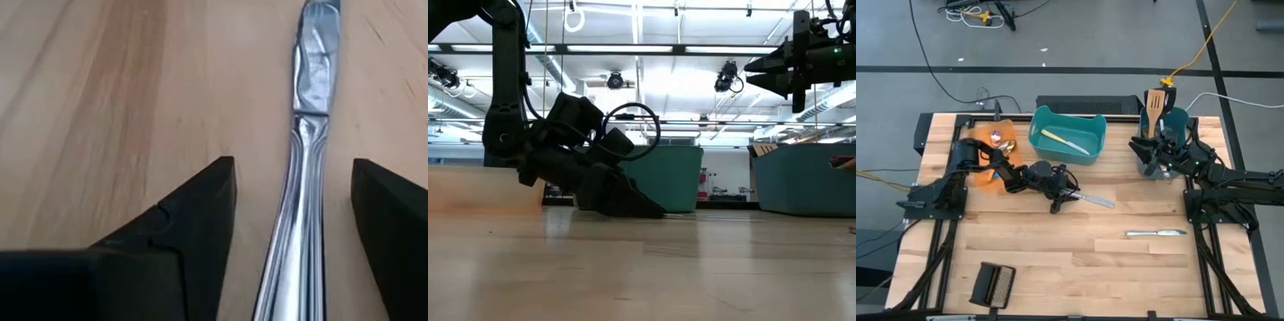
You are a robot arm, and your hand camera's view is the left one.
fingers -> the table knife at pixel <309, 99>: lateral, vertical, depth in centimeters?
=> 0.7 cm to the right / 1.5 cm up / 2.8 cm forward
